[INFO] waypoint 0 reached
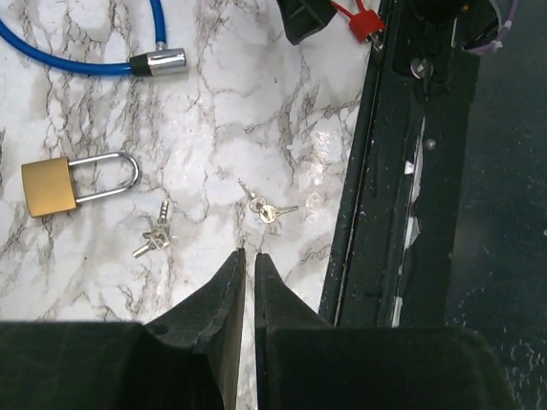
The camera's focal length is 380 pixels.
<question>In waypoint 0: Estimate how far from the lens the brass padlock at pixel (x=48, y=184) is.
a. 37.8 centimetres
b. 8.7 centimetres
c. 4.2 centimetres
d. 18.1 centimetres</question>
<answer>a. 37.8 centimetres</answer>
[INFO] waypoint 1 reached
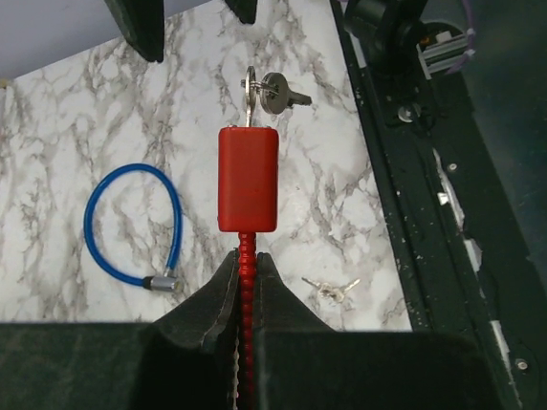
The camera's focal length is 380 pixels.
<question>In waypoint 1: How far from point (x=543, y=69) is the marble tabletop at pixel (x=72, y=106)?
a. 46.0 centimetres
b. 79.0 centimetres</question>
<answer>b. 79.0 centimetres</answer>
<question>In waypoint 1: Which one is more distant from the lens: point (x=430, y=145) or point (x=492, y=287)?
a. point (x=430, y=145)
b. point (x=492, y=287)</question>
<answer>a. point (x=430, y=145)</answer>
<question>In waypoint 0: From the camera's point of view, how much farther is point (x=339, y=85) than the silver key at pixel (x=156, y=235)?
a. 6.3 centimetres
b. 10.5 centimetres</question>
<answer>a. 6.3 centimetres</answer>
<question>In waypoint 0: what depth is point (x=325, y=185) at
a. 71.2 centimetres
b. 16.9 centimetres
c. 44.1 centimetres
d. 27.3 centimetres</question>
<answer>c. 44.1 centimetres</answer>
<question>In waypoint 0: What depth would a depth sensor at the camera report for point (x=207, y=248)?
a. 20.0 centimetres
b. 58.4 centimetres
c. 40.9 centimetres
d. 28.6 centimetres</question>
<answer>c. 40.9 centimetres</answer>
